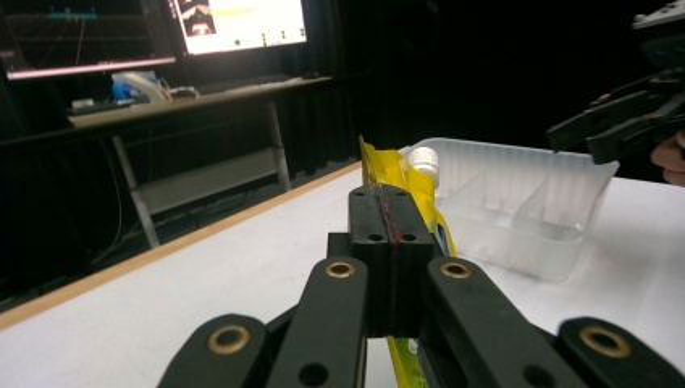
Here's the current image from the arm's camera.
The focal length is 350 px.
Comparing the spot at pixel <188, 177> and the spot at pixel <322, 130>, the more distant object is the spot at pixel <322, 130>.
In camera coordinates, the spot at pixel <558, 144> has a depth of 36.1 cm.
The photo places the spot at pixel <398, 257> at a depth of 8.1 cm.
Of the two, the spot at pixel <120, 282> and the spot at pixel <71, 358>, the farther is the spot at pixel <120, 282>.
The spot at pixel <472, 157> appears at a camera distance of 49.4 cm.
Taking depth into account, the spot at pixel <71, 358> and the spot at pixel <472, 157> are 50.8 cm apart.
